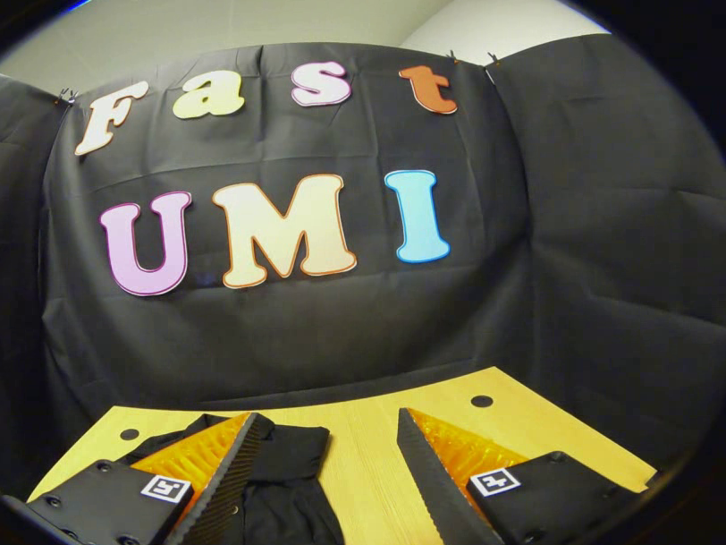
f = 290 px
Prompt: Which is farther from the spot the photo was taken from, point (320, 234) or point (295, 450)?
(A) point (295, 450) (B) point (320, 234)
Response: B

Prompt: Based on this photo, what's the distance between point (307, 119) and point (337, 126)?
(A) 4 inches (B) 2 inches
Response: A

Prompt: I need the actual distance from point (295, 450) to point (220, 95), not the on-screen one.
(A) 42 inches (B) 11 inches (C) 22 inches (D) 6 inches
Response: A

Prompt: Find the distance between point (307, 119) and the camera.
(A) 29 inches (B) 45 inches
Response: A

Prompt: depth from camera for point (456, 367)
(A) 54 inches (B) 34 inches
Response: B

